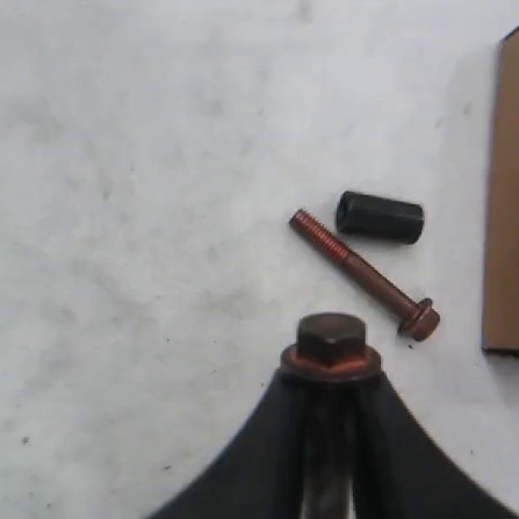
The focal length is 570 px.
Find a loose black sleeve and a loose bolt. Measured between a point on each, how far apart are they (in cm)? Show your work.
Loose black sleeve: pixel (380, 216), depth ≈ 22.9 cm
Loose bolt: pixel (360, 274), depth ≈ 23.0 cm
Difference across the image ≈ 2.5 cm
Depth difference = 23.0 − 22.9 = 0.1 cm
Straight-line distance = √(difference across the image² + depth difference²) = √(2.5² + 0.1²) = 2.5 cm
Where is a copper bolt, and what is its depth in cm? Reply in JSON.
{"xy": [332, 338], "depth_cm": 10.2}
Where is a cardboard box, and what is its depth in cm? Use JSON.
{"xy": [514, 232], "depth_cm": 23.8}
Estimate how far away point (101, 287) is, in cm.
20.6
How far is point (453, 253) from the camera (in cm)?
25.4
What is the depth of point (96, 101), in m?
0.212
